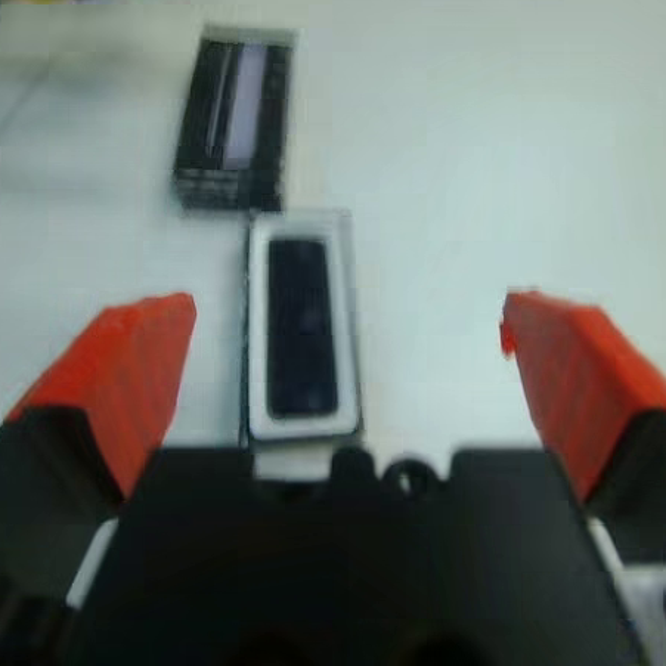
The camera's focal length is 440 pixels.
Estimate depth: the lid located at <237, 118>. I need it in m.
approx. 0.221 m
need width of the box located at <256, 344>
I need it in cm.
approx. 4.6 cm
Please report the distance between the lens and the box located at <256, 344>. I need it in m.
approx. 0.179 m
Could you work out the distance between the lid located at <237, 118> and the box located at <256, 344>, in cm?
approx. 12.2 cm
